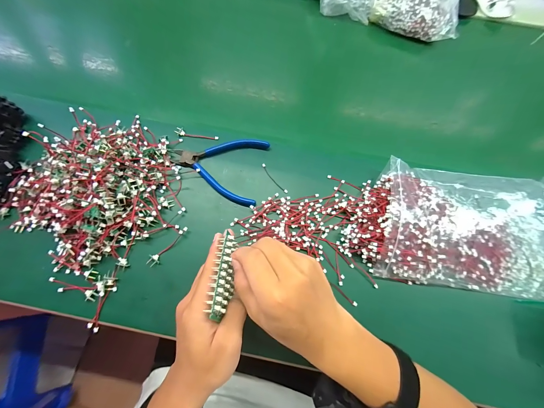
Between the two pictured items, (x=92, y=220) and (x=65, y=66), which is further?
(x=65, y=66)

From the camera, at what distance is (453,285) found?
317mm

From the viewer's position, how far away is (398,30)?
1.577ft

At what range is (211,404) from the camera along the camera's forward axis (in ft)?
1.247

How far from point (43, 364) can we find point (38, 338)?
0.613 feet

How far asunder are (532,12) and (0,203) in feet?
3.515

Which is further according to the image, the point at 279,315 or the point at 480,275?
the point at 480,275

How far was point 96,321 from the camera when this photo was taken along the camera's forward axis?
0.974 feet

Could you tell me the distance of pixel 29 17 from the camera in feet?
2.741

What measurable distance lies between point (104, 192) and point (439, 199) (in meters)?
0.443

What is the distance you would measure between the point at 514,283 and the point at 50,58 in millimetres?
1545

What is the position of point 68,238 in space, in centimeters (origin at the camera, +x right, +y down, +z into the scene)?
(-26.8, 4.5, 31.6)

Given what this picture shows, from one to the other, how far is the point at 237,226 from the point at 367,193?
19.2 centimetres

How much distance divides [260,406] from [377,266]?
0.303 meters

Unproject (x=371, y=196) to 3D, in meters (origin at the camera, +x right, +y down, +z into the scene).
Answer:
(0.143, -0.011, 0.347)

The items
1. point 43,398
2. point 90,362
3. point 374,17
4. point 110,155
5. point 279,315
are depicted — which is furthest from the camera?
point 90,362

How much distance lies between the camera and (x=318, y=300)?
0.677ft

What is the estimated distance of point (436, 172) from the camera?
0.340 meters

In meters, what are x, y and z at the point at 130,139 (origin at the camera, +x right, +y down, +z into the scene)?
(-0.211, -0.096, 0.359)

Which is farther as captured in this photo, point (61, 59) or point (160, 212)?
point (61, 59)

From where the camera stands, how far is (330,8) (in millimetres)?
490

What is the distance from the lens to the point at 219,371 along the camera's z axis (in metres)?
0.215

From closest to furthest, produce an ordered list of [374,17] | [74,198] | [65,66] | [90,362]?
[74,198] → [374,17] → [90,362] → [65,66]
